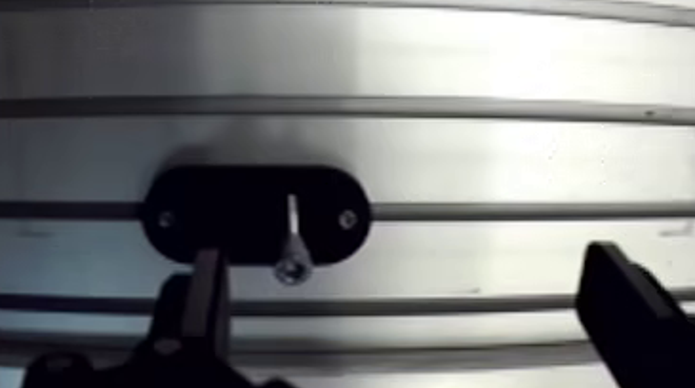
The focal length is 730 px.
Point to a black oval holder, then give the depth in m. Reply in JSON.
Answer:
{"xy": [208, 210], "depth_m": 0.321}

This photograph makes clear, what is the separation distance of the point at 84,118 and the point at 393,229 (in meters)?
0.153

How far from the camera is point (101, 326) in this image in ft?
1.144

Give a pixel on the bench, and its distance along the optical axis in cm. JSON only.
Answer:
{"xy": [429, 48], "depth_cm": 32.3}

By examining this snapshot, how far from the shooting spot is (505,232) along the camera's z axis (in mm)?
354

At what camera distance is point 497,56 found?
1.071ft

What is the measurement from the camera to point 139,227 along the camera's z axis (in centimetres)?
33.4

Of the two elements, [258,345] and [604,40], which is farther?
[258,345]

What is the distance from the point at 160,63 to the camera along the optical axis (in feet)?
1.024

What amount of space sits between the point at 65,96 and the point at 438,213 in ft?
0.602

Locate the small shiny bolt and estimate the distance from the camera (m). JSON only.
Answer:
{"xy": [292, 238], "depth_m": 0.299}

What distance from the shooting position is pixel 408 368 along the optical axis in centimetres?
36.4

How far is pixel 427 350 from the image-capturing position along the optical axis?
370mm

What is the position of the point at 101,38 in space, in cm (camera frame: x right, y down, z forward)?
(-10.8, -6.9, 30.6)

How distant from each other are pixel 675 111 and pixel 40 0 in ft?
1.027

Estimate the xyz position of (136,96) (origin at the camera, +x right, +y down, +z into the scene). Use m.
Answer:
(-0.095, -0.044, 0.318)

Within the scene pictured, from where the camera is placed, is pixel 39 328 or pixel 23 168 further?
pixel 39 328

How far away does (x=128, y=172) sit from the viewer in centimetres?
32.6

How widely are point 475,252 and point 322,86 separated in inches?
4.36

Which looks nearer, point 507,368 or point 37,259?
point 37,259
